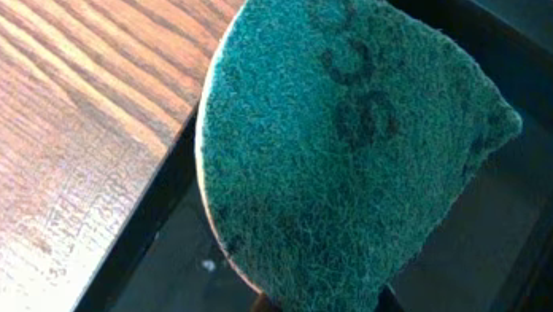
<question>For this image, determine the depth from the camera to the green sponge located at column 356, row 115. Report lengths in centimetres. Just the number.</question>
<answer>8.4</answer>
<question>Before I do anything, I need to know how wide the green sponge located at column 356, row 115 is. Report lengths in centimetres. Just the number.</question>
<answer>4.4</answer>
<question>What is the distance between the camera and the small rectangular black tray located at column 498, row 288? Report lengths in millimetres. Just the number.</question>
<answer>254</answer>
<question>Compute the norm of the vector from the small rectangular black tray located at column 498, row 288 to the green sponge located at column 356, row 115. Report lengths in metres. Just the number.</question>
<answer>0.205</answer>
